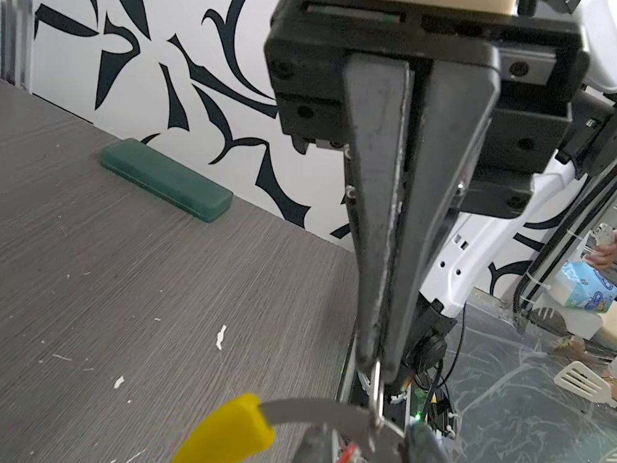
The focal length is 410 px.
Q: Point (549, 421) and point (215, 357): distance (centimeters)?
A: Going straight from point (549, 421) to point (215, 357) covers 47.0 cm.
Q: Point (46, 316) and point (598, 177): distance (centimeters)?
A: Going straight from point (46, 316) to point (598, 177) covers 78.0 cm.
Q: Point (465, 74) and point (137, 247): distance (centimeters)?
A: Going straight from point (465, 74) to point (137, 247) covers 53.9 cm.
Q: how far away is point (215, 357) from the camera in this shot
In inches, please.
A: From where the picture was taken, point (215, 357) is about 19.0 in away.
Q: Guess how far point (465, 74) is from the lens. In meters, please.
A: Point (465, 74) lies at roughly 0.108 m from the camera.
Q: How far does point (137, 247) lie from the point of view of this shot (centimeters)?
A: The z-distance from the camera to point (137, 247) is 57.6 cm.
